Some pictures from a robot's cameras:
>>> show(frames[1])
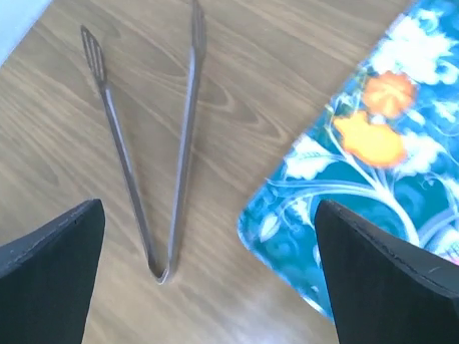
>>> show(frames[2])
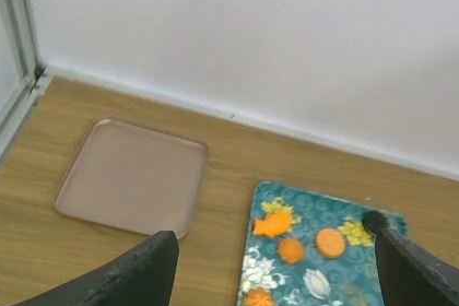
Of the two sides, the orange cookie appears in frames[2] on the right.
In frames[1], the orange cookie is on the right.
